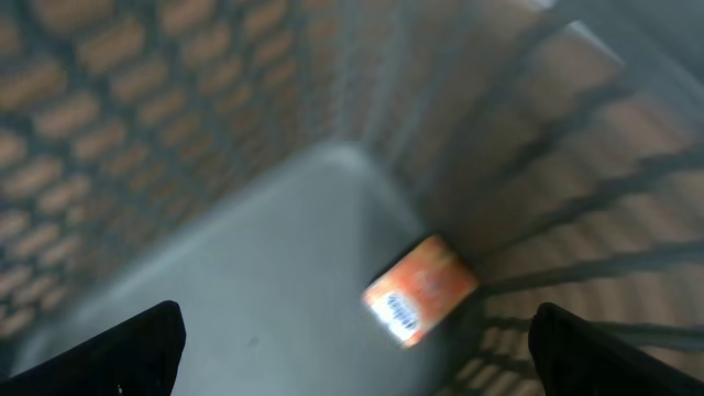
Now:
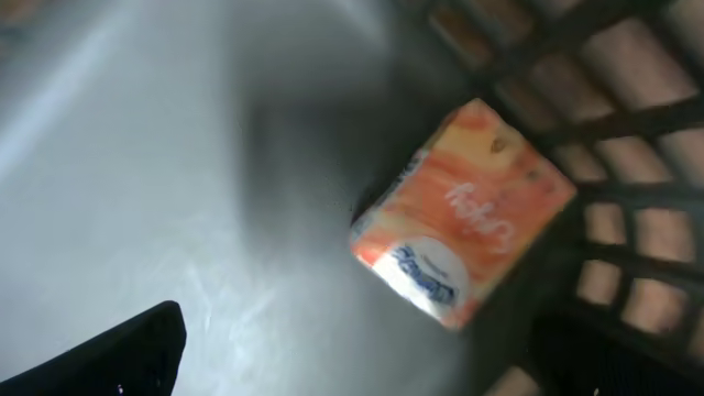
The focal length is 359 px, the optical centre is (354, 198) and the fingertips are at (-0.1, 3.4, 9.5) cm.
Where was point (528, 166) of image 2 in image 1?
[455, 268]
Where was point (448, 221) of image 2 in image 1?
[413, 288]
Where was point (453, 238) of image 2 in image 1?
[415, 296]
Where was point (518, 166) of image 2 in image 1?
[450, 267]
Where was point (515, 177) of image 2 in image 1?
[448, 271]
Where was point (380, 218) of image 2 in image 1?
[379, 283]
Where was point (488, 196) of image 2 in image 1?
[434, 278]
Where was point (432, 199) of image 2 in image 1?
[406, 277]
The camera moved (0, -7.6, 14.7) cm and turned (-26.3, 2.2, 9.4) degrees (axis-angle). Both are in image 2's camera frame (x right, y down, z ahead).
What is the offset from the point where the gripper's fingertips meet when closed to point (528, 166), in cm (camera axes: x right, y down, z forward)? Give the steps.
Match in image 1: (455, 268)
Lens distortion: small
With the camera's turn undone = (455, 268) rotated by (26.3, -2.2, -9.4) degrees = (439, 84)
Disparity in x = 439 − 528 = -89 px
Pixels from centre = 439 − 354 = 85 px
Depth = (focal length × move right − pixels from centre × move ahead) ÷ disparity = (359 × 0 − 85 × 14.7) ÷ (-89) = (0 − 1249.5) ÷ (-89) = -1249.5 ÷ (-89) = 14.0 cm
Right of the camera = (x − centre x) × depth ÷ focal length = (528 − 354) × 14.0 ÷ 359 = 6.8 cm
Down from the camera = (y − centre y) × depth ÷ focal length = (166 − 198) × 14.0 ÷ 359 = -1.2 cm
Offset = (right, down, depth) − fingertips = (6.8, -1.2, 14.0) − (-0.1, 3.4, 9.5) = (6.9, -4.6, 4.5) cm
Between the fingers? no
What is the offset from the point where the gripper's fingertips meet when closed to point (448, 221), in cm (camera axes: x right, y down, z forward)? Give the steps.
Match in image 1: (413, 288)
Lens distortion: small
With the camera's turn undone = (413, 288) rotated by (26.3, -2.2, -9.4) degrees = (399, 111)
Disparity in y = 111 − 221 = -110 px
Pixels from centre = 111 − 198 = -87 px
Depth = (focal length × move down − pixels from centre × move ahead) ÷ disparity = (359 × (-7.6) − (-87) × 14.7) ÷ (-110) = (-2728.4 − (-1278.9)) ÷ (-110) = -1449.5 ÷ (-110) = 13.2 cm
Right of the camera = (x − centre x) × depth ÷ focal length = (448 − 354) × 13.2 ÷ 359 = 3.5 cm
Down from the camera = (y − centre y) × depth ÷ focal length = (221 − 198) × 13.2 ÷ 359 = 0.8 cm
Offset = (right, down, depth) − fingertips = (3.5, 0.8, 13.2) − (-0.1, 3.4, 9.5) = (3.6, -2.6, 3.7) cm
Between the fingers? no
